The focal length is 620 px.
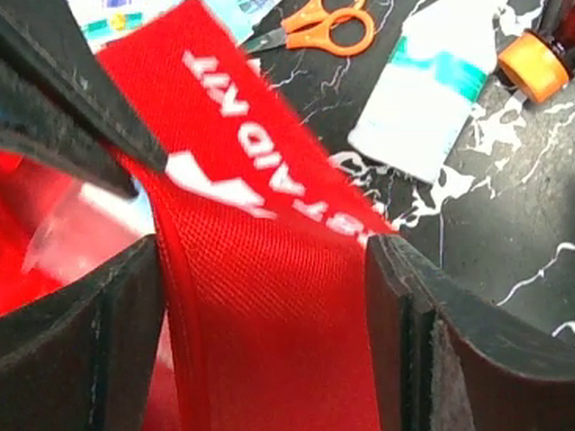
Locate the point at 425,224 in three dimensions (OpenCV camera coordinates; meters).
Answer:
(0.068, 0.004, 0.304)

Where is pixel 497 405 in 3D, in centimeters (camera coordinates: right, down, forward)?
(2.1, 1.8, 6.1)

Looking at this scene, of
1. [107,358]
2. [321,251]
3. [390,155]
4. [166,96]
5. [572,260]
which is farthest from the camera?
[572,260]

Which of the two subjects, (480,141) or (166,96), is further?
(480,141)

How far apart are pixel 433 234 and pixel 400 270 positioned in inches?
7.69

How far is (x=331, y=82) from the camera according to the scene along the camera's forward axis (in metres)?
0.315

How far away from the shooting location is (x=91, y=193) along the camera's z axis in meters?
0.167

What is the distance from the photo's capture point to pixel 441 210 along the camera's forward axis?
0.302 m

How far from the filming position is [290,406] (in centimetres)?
15.2

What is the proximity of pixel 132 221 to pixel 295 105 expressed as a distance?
171 millimetres

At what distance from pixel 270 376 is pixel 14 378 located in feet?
0.292

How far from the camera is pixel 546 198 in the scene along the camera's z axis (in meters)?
0.287

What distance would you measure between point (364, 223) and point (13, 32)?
0.108 m

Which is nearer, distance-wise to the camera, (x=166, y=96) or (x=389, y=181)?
(x=166, y=96)

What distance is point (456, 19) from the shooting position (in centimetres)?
25.8

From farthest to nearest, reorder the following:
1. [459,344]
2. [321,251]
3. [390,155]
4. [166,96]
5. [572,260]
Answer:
[572,260] > [390,155] > [166,96] > [321,251] > [459,344]

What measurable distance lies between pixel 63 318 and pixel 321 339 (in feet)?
0.264

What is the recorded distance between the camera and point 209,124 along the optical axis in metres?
0.185

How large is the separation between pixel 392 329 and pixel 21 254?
11.4 cm

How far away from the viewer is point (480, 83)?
266 mm

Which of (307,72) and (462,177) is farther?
(307,72)

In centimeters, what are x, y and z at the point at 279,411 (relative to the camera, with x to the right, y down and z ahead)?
(-0.2, 4.6, 15.0)

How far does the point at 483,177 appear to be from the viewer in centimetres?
29.5
